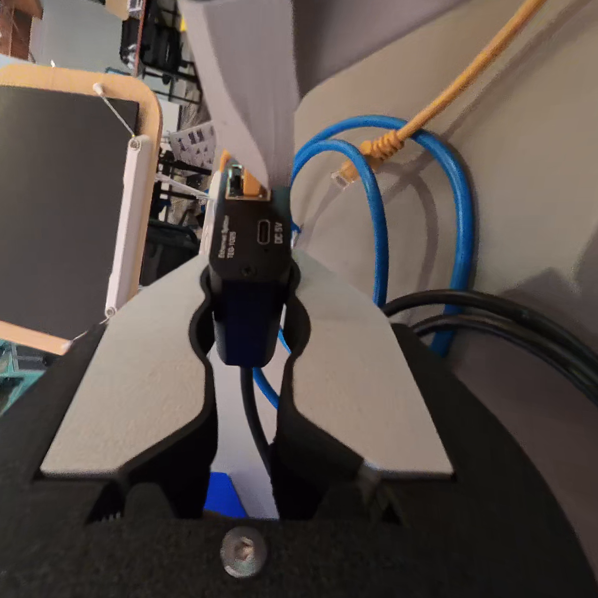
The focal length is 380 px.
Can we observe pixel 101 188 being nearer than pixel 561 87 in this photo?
No

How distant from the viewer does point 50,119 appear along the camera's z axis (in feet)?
1.302

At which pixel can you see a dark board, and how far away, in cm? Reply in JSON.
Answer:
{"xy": [9, 209], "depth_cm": 42.0}

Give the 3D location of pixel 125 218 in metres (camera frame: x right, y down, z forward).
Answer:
(-0.196, -0.091, 0.394)

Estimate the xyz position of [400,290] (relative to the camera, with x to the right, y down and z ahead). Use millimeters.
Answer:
(48, -5, 197)

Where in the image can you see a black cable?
[579,374]

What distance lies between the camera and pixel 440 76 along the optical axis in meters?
0.188

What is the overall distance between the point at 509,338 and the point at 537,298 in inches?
0.66

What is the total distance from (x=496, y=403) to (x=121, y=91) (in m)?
0.453

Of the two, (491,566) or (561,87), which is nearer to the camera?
(491,566)

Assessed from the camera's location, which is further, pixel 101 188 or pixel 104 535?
pixel 101 188

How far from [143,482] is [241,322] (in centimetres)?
5.4

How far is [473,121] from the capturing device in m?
0.170

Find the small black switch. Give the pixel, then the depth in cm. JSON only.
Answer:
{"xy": [250, 242], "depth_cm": 10.1}

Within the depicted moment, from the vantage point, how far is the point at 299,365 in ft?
0.273

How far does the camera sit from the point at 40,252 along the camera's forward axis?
41.8 cm

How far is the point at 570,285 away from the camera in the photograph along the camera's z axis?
0.131 m

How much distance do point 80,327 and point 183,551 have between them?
0.450 m

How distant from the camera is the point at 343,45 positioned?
6.7cm

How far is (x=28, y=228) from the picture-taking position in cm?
41.7
